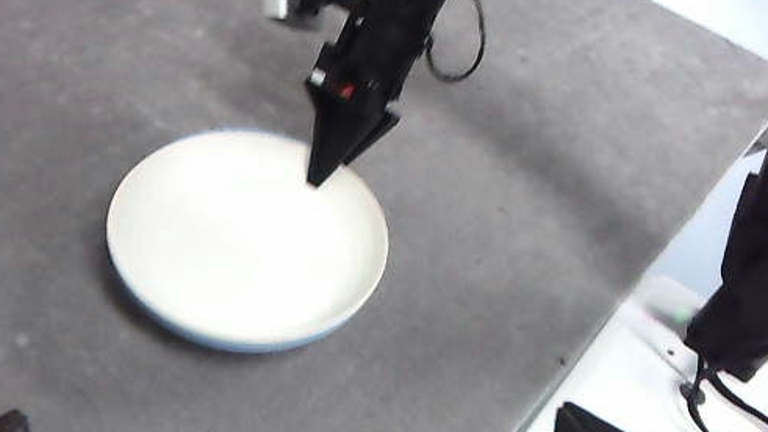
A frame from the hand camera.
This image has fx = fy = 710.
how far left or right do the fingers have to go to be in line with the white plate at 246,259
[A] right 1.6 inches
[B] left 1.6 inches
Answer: [B] left 1.6 inches
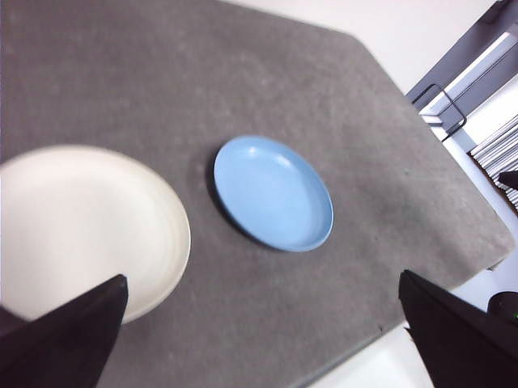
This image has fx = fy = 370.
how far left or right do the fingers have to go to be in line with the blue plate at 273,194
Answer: right 0.5 inches
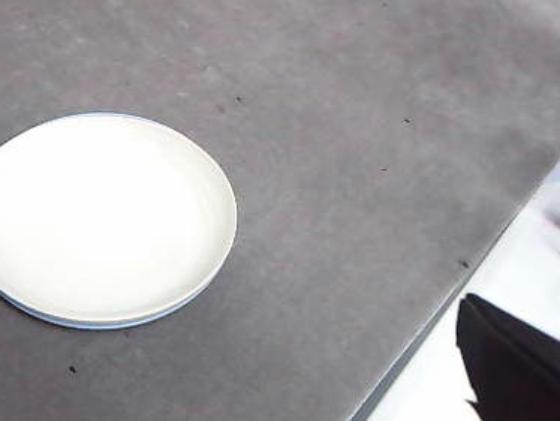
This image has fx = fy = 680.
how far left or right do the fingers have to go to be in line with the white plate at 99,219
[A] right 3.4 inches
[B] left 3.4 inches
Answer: [B] left 3.4 inches
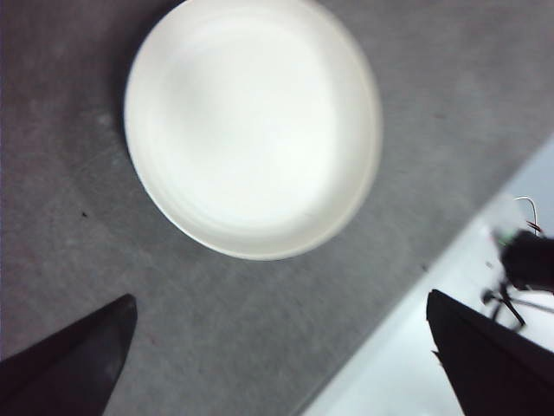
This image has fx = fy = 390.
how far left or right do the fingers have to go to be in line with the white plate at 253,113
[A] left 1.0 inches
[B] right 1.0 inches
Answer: [A] left 1.0 inches
